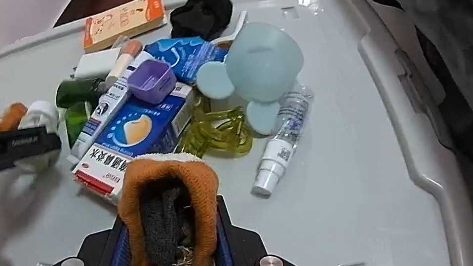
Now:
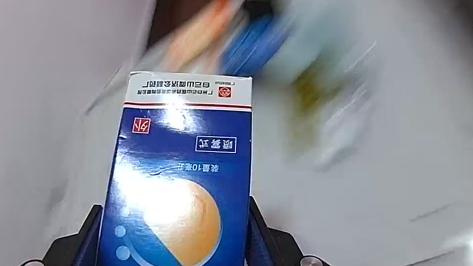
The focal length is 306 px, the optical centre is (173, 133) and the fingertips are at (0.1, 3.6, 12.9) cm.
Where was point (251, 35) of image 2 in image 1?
[185, 41]
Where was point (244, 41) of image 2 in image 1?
[177, 44]
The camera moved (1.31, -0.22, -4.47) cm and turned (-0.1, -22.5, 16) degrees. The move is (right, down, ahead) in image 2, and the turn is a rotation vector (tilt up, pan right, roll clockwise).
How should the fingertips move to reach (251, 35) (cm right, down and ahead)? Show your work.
Same point in image 1: (185, 41)
Lens distortion: too large to triangulate
Depth ≈ 31.2 cm
Right of the camera ≈ 8.4 cm
Down from the camera ≈ -10.6 cm
From the fingertips = (right, down, depth) - fingertips = (8.4, -10.6, 31.2) - (0.1, 3.6, 12.9) = (8.3, -14.2, 18.3) cm
Between the fingers? no
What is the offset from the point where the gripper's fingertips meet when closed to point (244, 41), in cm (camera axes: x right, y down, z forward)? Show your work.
Same point in image 1: (177, 44)
Lens distortion: too large to triangulate
Depth ≈ 31.7 cm
Right of the camera ≈ 7.7 cm
Down from the camera ≈ -10.1 cm
From the fingertips = (right, down, depth) - fingertips = (7.7, -10.1, 31.7) - (0.1, 3.6, 12.9) = (7.6, -13.7, 18.8) cm
Between the fingers? no
